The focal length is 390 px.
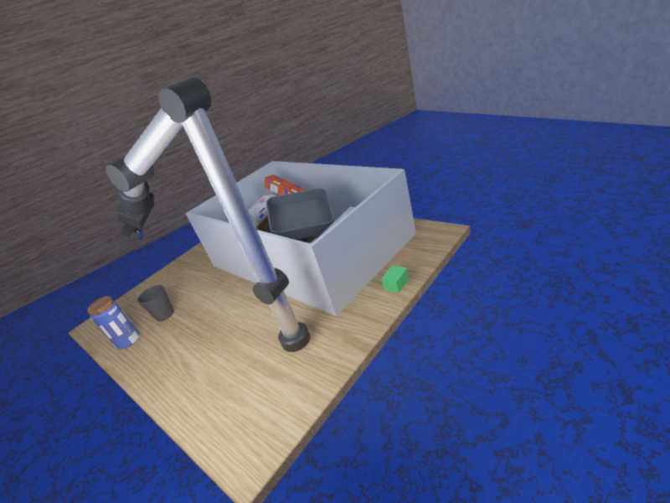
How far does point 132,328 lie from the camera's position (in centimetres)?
113.1

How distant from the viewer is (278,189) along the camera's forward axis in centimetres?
133.5

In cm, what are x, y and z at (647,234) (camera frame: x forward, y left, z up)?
(221.5, -179.1, 9.8)

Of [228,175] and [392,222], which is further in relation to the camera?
[392,222]

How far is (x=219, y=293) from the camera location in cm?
123.3

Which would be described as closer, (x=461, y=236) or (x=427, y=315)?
(x=461, y=236)

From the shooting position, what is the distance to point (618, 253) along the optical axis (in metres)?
2.153

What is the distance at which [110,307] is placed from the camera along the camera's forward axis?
1072mm

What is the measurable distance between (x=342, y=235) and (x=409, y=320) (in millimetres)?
1331

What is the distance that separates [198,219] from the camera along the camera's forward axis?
1.234 m

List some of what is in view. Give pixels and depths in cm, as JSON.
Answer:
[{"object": "box", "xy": [280, 185], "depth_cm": 131.8}, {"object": "block", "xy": [395, 278], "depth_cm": 100.1}, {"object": "tray", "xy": [300, 214], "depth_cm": 116.6}, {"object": "jar", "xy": [113, 322], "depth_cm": 107.7}]

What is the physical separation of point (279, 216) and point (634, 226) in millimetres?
2251

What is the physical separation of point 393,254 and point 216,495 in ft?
4.300

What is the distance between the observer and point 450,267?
2.438m

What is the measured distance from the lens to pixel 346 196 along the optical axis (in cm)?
131.8

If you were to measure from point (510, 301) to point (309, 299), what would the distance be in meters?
1.448

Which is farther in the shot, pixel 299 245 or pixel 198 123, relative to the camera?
pixel 299 245

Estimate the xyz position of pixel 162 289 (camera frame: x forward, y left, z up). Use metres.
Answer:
(1.202, 0.538, -0.118)
